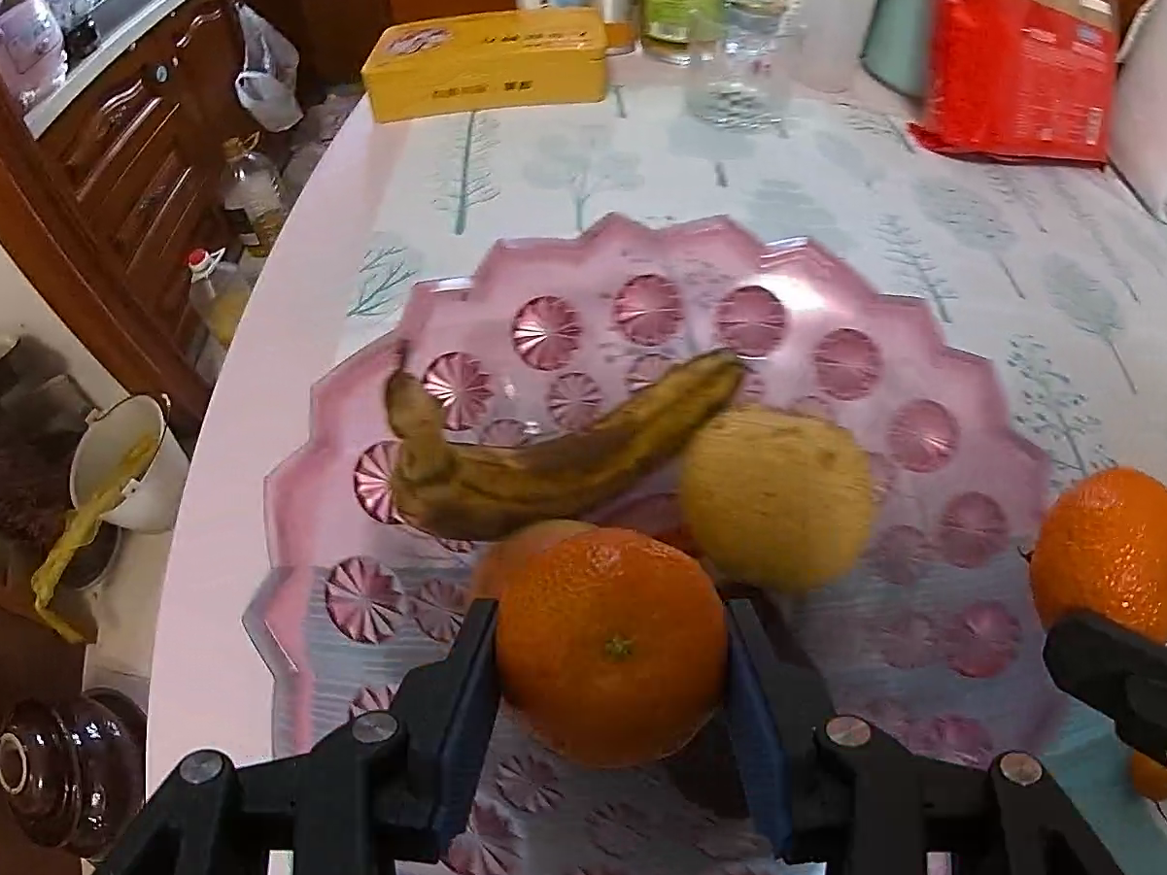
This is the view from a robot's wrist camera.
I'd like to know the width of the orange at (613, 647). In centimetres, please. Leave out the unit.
4
